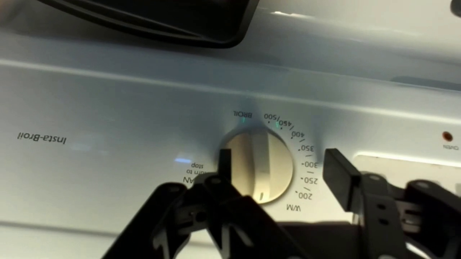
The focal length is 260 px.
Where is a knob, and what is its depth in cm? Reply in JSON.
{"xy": [261, 175], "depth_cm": 16.5}
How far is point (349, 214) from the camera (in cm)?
17.4
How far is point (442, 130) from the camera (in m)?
0.199
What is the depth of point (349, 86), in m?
0.204
